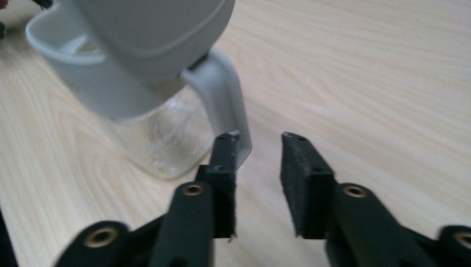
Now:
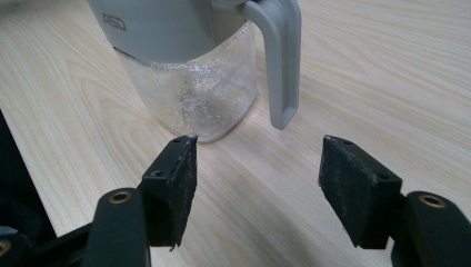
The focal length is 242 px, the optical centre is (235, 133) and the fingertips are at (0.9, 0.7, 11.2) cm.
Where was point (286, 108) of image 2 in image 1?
[240, 149]
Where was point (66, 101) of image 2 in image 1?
[43, 135]
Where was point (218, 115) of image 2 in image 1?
[183, 150]
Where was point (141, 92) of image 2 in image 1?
[110, 135]
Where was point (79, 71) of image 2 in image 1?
[58, 104]
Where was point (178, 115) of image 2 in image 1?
[145, 153]
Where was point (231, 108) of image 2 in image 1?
[196, 143]
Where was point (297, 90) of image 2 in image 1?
[247, 132]
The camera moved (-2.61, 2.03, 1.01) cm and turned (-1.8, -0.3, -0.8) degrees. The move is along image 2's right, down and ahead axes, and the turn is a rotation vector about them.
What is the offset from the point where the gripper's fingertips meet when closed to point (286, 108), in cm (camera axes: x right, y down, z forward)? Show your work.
Same point in image 1: (240, 149)
Lens distortion: small
Without the rotation = (240, 149) rotated by (1.8, 0.3, 0.8) degrees = (241, 141)
Parallax in x = 241 - 286 = -45 px
Pixels from centre = 241 - 235 = 6 px
Depth = (focal length * move right - pixels from centre * move ahead) / parallax = (242 * (-2.61) - 6 * 1.01) / (-45) = (-631.62 - 6.06) / (-45) = -637.68 / (-45) = 14.2 cm
Right of the camera = (x - centre x) * depth / focal length = (286 - 235) * 14.2 / 242 = 3.0 cm
Down from the camera = (y - centre y) * depth / focal length = (108 - 133) * 14.2 / 242 = -1.5 cm
From the fingertips = (right, down, depth) - fingertips = (3.0, -1.5, 14.2) - (0.9, 0.7, 11.2) = (2.1, -2.2, 3.0) cm
If I closed now, would that point be between the fingertips? no
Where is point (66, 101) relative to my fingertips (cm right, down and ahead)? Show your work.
Same point in image 1: (43, 135)
Lens distortion: small
Without the rotation = (43, 135) rotated by (1.8, 0.3, 0.8) degrees = (45, 125)
Parallax in y = 125 - 101 = 24 px
Pixels from centre = 125 - 133 = -8 px
Depth = (focal length * move down - pixels from centre * move ahead) / parallax = (242 * 2.03 - (-8) * 1.01) / 24 = (491.26 - (-8.08)) / 24 = 499.34 / 24 = 20.8 cm
Right of the camera ~ -14.7 cm
Down from the camera ~ -2.7 cm
From the fingertips = (right, down, depth) - fingertips = (-14.7, -2.7, 20.8) - (0.9, 0.7, 11.2) = (-15.6, -3.4, 9.6) cm
If I closed now, would that point be between the fingertips? no
